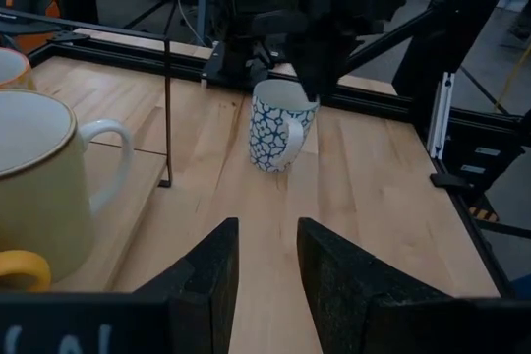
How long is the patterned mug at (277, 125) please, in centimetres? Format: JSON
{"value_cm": 12.7}
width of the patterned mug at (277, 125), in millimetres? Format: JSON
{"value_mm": 76}
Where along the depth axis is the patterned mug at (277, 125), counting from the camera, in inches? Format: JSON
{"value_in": 15.4}
